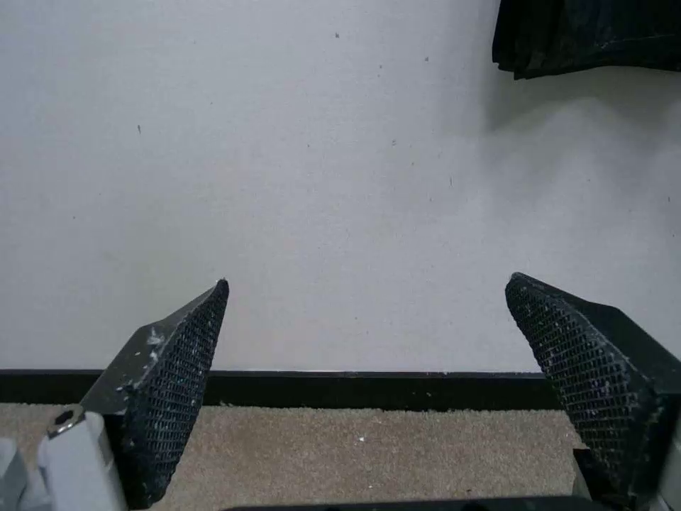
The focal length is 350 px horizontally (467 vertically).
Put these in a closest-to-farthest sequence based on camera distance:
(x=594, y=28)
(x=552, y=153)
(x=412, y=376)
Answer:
(x=594, y=28) < (x=552, y=153) < (x=412, y=376)

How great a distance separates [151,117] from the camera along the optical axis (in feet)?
1.432

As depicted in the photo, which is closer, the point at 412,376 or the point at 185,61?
the point at 185,61

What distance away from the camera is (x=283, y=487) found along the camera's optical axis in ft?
1.588

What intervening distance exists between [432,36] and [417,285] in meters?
0.246

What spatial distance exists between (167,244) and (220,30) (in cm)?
23.5

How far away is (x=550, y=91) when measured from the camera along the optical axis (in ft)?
1.341

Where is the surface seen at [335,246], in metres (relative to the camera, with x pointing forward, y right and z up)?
(0.488, -0.006, 0.013)

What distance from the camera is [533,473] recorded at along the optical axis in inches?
18.95

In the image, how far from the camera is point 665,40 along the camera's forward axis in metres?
0.344

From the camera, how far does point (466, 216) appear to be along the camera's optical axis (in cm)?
46.5

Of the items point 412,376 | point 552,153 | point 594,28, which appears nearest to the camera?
point 594,28

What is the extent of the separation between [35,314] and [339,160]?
0.524 metres

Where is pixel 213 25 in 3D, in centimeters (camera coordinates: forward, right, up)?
(39.8, -14.6, 20.2)

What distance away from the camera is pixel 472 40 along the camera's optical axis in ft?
1.287

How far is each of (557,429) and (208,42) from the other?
0.632 m

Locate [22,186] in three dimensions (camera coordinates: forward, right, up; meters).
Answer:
(0.478, -0.441, 0.076)

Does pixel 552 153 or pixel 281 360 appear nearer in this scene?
pixel 552 153

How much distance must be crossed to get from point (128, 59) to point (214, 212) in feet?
0.550

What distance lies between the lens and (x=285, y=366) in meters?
0.559

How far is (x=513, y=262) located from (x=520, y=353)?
0.401 feet

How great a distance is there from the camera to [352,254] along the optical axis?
1.613 feet

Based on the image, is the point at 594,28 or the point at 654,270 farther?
the point at 654,270
